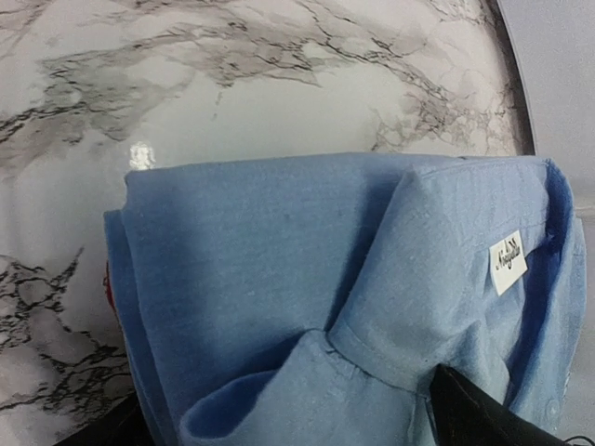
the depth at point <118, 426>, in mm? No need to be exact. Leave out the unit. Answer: 58
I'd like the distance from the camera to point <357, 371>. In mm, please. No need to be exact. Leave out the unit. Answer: 72
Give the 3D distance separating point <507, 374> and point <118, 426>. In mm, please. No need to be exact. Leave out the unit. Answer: 138
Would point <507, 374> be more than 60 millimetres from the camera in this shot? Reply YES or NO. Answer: YES
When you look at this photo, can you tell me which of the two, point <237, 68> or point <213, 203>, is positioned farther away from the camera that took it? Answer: point <237, 68>
